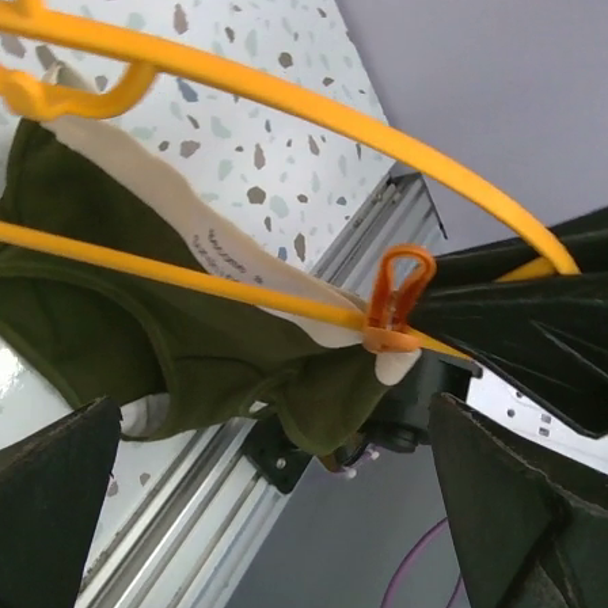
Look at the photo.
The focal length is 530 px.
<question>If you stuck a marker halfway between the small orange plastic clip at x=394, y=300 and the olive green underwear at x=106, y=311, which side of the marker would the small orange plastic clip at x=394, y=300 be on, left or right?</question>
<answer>right</answer>
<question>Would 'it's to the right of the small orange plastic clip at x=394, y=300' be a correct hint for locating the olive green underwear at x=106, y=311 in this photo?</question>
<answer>no</answer>
